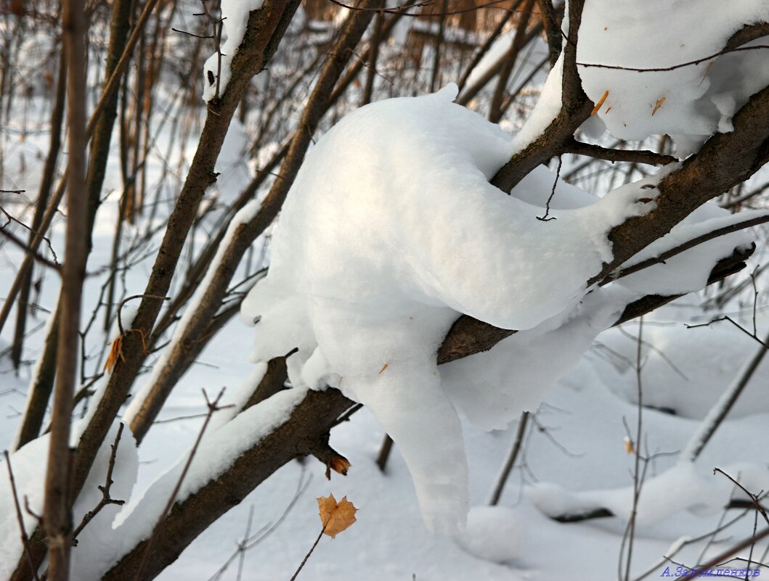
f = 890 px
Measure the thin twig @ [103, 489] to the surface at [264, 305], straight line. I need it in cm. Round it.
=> Somewhere around 47 cm.
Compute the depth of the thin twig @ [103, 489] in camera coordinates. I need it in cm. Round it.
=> 113 cm.
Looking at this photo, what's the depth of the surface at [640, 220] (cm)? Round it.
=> Roughly 112 cm from the viewpoint.
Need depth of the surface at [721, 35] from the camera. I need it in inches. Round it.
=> It's 39 in away.
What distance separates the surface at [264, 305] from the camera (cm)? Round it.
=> It's about 151 cm away.
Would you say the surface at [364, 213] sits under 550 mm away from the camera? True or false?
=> False.
